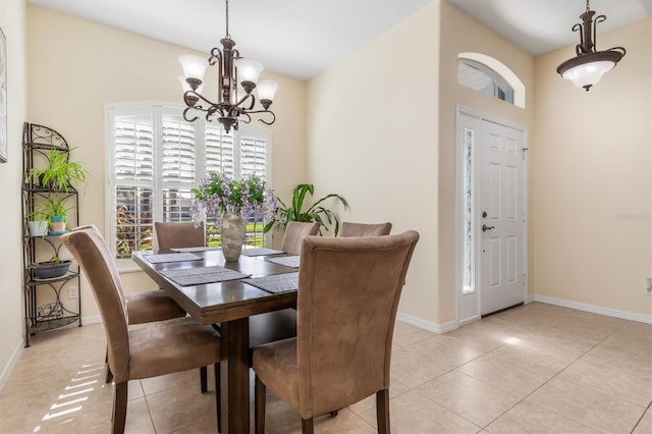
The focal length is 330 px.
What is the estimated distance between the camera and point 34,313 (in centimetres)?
296

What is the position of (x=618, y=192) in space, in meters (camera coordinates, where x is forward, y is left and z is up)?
(3.43, -3.07, 0.26)

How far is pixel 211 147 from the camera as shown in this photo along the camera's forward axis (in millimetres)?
3992

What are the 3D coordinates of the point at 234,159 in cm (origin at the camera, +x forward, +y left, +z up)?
(418, 116, 73)

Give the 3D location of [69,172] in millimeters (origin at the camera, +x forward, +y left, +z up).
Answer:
(3094, 2422, 419)

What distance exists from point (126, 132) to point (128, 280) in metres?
1.57

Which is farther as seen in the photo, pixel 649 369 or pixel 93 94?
pixel 93 94

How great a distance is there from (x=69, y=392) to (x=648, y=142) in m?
5.25

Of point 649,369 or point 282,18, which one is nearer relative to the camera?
point 649,369

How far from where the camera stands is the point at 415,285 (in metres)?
3.28

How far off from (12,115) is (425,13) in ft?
11.8

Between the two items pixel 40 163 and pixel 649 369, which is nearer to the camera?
pixel 649 369

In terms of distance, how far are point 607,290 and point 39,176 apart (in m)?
5.79

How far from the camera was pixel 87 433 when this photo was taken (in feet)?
5.39

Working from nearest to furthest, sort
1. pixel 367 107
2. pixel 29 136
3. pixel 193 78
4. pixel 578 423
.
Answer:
pixel 578 423 → pixel 193 78 → pixel 29 136 → pixel 367 107

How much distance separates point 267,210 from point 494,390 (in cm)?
186

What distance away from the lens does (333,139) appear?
14.4 ft

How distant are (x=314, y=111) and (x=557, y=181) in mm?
3248

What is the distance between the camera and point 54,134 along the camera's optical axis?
10.2 ft

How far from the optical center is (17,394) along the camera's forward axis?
6.51 feet

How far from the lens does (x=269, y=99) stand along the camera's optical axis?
2.58 m

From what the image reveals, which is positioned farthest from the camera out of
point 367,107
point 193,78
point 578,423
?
point 367,107

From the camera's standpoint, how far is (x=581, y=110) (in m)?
3.68
